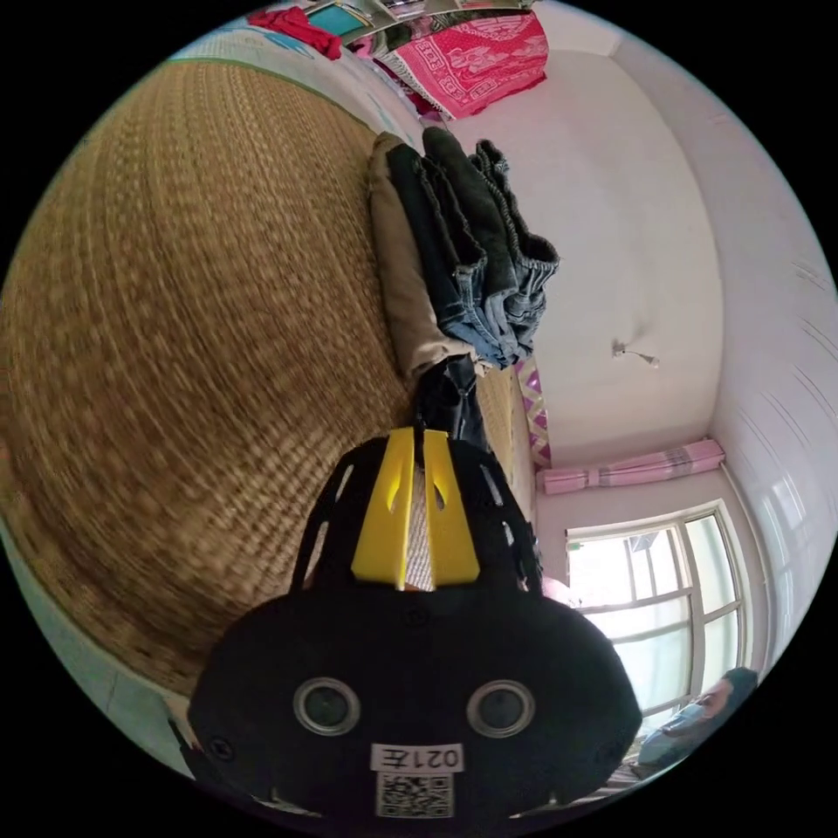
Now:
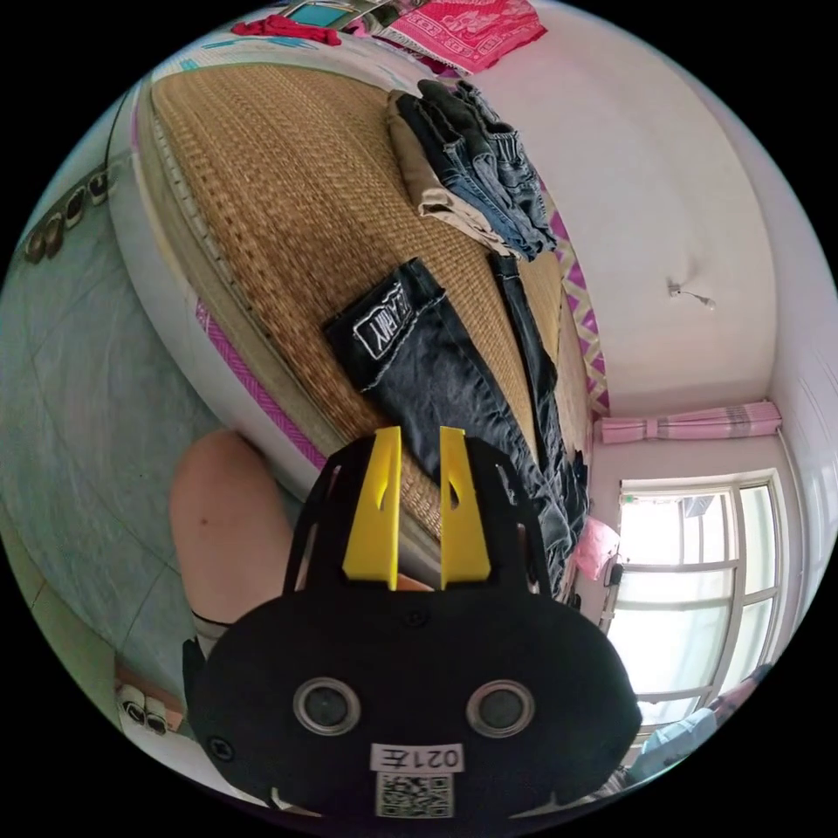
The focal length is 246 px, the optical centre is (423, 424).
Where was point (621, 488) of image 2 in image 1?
[567, 536]
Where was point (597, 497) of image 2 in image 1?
[544, 547]
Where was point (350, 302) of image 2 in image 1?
hidden
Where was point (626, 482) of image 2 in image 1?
[571, 530]
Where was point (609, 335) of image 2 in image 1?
[553, 394]
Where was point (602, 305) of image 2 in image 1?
[547, 366]
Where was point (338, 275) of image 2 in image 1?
hidden
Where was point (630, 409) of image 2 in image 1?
[571, 460]
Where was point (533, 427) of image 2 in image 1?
hidden
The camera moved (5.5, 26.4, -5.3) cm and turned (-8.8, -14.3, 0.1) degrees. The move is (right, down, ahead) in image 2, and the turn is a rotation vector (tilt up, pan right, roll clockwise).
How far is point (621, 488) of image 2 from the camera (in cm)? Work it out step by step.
In image 1: (567, 536)
Lens distortion: too large to triangulate
Estimated depth ≈ 227.8 cm
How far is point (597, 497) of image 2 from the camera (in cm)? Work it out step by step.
In image 1: (544, 547)
Lens distortion: too large to triangulate
Estimated depth ≈ 233.7 cm
